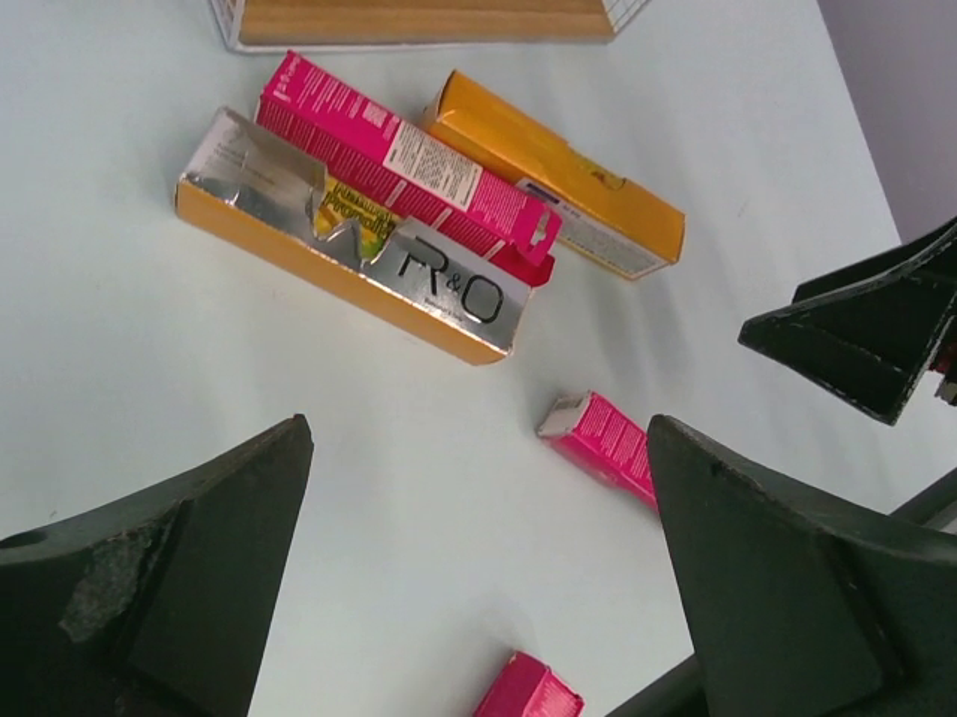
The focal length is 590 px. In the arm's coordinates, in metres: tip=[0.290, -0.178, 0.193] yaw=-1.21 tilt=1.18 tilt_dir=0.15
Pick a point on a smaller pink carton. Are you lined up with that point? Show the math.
Smaller pink carton: pixel (583, 426)
Going straight down, the gripper lands at: (324, 475)
Gap right in the picture ≈ 0.144 m
Gap up in the picture ≈ 0.029 m
Picture right, in the arm's axes = (cos(yaw), sin(yaw)) = (cos(-1.21), sin(-1.21)) = (0.353, -0.936)
Picture up, in the arm's axes = (-sin(yaw), cos(yaw)) = (0.936, 0.353)
Move = gap right × picture right + gap up × picture up = 0.144 × (0.353, -0.936) + 0.029 × (0.936, 0.353) = (0.078, -0.125) m
Goal = tip + move = (0.290, -0.178) + (0.078, -0.125) = (0.368, -0.303) m
Distance to move = √(0.078² + (-0.125)²) = 0.147 m
Lined up (within 0.02 m)? 0.147 ≥ 0.02, so no
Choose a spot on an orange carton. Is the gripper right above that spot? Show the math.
Orange carton: pixel (619, 224)
Going straight down, the gripper lands at: (324, 475)
Gap right in the picture ≈ 0.168 m
Gap up in the picture ≈ 0.159 m
Picture right, in the arm's axes = (cos(yaw), sin(yaw)) = (cos(-1.21), sin(-1.21)) = (0.353, -0.936)
Picture up, in the arm's axes = (-sin(yaw), cos(yaw)) = (0.936, 0.353)
Move = gap right × picture right + gap up × picture up = 0.168 × (0.353, -0.936) + 0.159 × (0.936, 0.353) = (0.208, -0.101) m
Goal = tip + move = (0.290, -0.178) + (0.208, -0.101) = (0.498, -0.279) m
Distance to move = √(0.208² + (-0.101)²) = 0.231 m
Lined up (within 0.02 m)? 0.231 ≥ 0.02, so no
